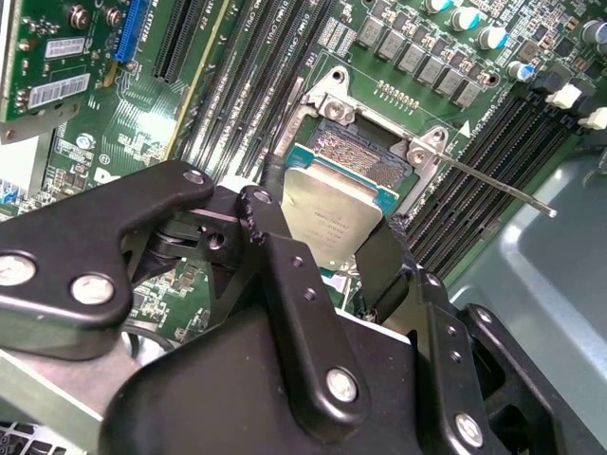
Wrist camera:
Input: does the cpu located at (329, 213) exceed 20 centimetres in distance from the camera
Reply YES or NO.
Output: NO.
Input: Find the depth of point (344, 135). Tell me briefly.
Output: The picture puts point (344, 135) at a depth of 17.6 centimetres.
Input: What distance separates point (338, 294) from the camera? Tell me briefly.
Output: Along the camera's viewing axis, point (338, 294) is 22.0 centimetres out.
Input: What's the camera's distance to point (122, 233)? Use a full sentence.
Output: From the viewpoint of this photo, point (122, 233) is 7.5 centimetres away.
Input: Does point (542, 175) lie beyond 12 centimetres of the camera? Reply YES or NO.
Output: YES.
Input: Out of point (536, 214) and point (233, 30), which one is the farther away? Use a full sentence.
Output: In this photo, of point (536, 214) and point (233, 30), the more distant one is point (536, 214).
Input: Check whether the distance from the camera to point (553, 426) exceeds 4 centimetres. Reply YES or NO.
Output: YES.
